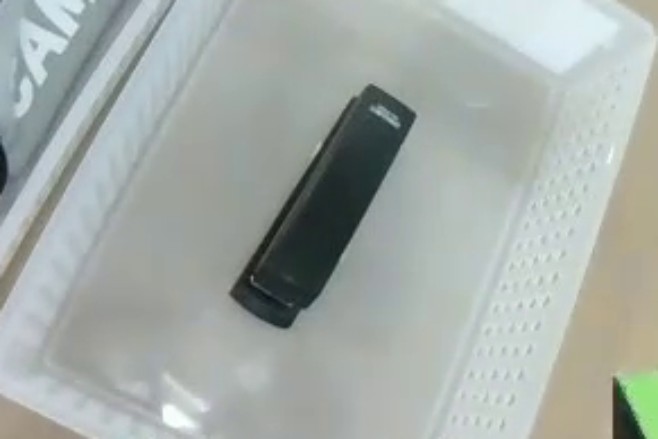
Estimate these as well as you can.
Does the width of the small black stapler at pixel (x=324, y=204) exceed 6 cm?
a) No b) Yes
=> a)
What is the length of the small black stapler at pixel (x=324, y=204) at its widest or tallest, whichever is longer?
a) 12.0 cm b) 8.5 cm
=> a)
